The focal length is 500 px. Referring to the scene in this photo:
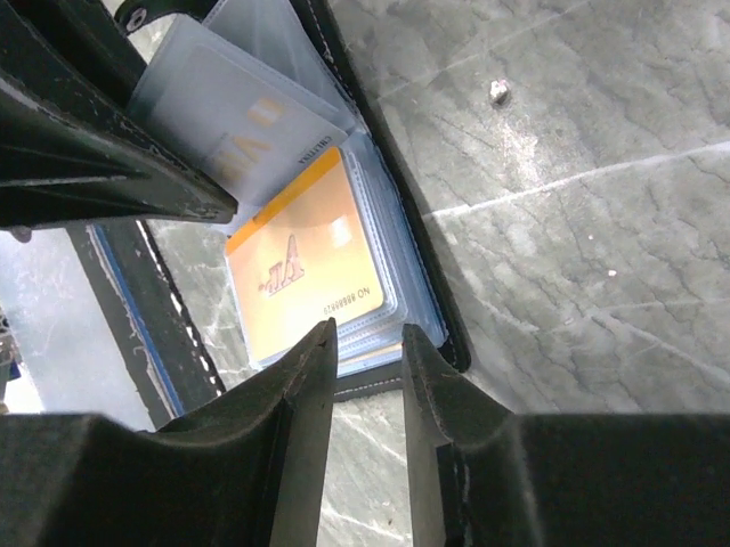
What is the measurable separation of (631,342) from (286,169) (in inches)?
4.80

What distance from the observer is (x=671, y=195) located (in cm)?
10.9

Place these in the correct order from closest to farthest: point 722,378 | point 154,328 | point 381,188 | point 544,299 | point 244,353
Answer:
point 722,378
point 544,299
point 381,188
point 244,353
point 154,328

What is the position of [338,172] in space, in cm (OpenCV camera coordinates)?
(-0.8, -3.2, 15.9)

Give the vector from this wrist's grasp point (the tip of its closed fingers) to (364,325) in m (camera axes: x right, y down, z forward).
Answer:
(-0.001, -0.001, 0.009)

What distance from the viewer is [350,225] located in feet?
0.515

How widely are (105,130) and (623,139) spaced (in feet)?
0.453

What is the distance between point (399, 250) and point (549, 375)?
0.058 metres

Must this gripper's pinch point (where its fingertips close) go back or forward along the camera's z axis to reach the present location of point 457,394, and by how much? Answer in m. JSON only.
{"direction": "back", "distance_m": 0.062}

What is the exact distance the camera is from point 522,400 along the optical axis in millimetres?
149

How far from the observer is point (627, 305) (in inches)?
4.76

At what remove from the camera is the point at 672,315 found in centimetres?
11.4

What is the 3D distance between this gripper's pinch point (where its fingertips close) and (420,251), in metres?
0.034

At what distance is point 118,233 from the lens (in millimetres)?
341

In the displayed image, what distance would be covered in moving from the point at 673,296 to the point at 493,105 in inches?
2.63

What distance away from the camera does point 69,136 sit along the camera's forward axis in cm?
14.9

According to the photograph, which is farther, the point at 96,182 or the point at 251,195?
the point at 251,195

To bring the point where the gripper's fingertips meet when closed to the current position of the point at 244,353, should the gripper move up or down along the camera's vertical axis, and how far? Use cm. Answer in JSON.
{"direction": "down", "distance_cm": 2.4}

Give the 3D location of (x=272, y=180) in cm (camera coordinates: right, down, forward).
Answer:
(-3.4, -3.4, 18.1)

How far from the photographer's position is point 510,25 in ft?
0.409

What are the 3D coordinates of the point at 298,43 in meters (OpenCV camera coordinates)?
(-0.021, -0.074, 0.159)

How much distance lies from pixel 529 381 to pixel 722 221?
67 millimetres

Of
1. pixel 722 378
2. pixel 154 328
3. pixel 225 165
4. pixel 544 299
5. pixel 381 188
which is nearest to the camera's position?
pixel 722 378

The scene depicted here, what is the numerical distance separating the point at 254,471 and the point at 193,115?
0.130 m

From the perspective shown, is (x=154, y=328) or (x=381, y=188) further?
(x=154, y=328)

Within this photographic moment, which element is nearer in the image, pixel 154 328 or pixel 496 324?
pixel 496 324

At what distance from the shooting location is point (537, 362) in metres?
0.142
